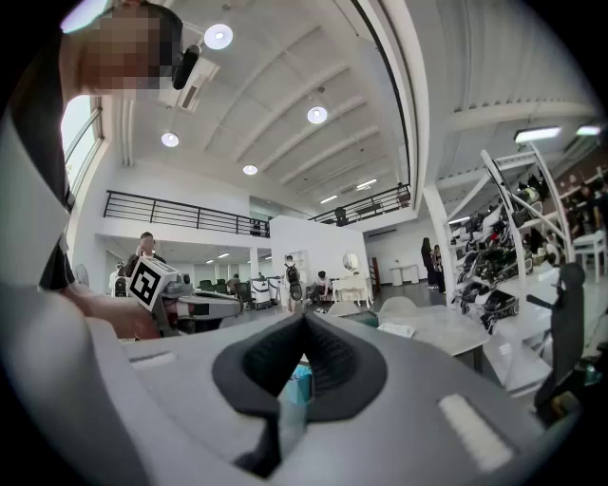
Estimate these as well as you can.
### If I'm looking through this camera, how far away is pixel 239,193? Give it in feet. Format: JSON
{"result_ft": 19.6}

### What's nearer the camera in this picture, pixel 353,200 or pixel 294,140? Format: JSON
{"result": "pixel 294,140"}

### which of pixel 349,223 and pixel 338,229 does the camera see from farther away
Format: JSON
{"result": "pixel 349,223"}

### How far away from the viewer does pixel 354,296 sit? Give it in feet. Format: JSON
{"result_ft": 12.4}

